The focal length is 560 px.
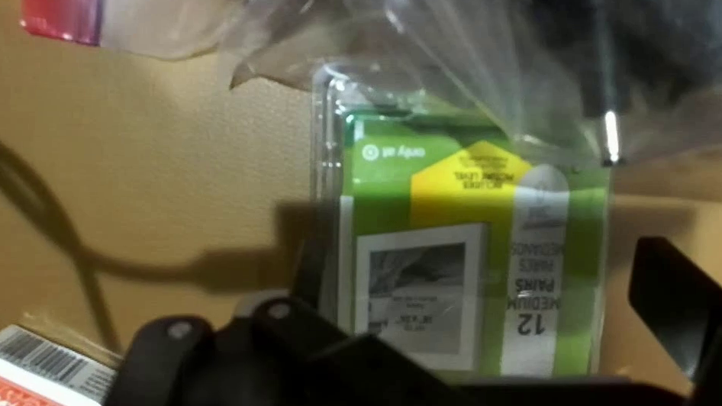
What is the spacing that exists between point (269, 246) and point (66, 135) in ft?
0.25

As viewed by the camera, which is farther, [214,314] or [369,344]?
[214,314]

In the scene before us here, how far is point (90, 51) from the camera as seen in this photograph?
185 mm

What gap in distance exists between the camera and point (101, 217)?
0.647 feet

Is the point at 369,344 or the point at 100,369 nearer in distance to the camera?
the point at 369,344

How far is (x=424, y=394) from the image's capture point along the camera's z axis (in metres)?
0.09

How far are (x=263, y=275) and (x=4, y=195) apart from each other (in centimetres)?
9.4

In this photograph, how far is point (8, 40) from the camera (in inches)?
7.42

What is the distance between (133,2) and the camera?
0.17 metres

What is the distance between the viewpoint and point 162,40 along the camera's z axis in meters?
0.18

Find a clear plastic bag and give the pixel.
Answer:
[422,13]

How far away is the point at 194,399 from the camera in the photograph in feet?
0.33

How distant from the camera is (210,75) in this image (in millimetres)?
183

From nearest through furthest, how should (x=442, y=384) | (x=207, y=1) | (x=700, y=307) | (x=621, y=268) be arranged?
(x=442, y=384) → (x=700, y=307) → (x=207, y=1) → (x=621, y=268)

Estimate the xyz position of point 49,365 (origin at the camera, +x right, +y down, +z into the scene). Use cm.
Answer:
(-10.4, 5.4, 19.0)

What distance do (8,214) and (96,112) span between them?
50 millimetres

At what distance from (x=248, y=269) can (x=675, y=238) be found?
5.89 inches

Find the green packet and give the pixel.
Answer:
[462,195]

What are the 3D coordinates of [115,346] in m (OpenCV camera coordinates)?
(-0.090, 0.053, 0.208)
